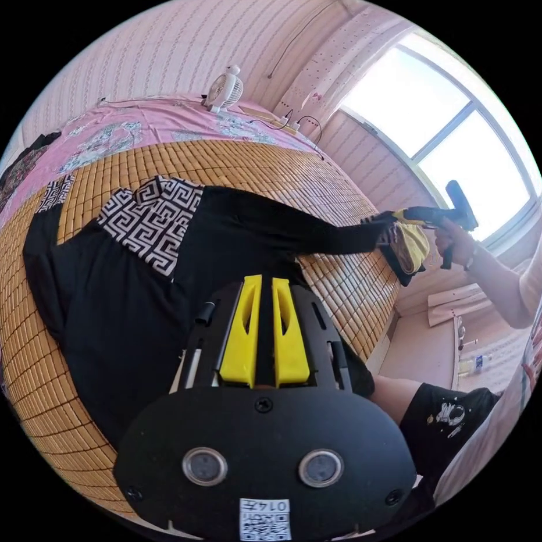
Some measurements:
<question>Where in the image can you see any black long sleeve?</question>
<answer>(146, 294)</answer>
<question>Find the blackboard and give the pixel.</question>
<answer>blackboard not visible</answer>
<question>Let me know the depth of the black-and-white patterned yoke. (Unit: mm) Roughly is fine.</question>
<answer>~249 mm</answer>
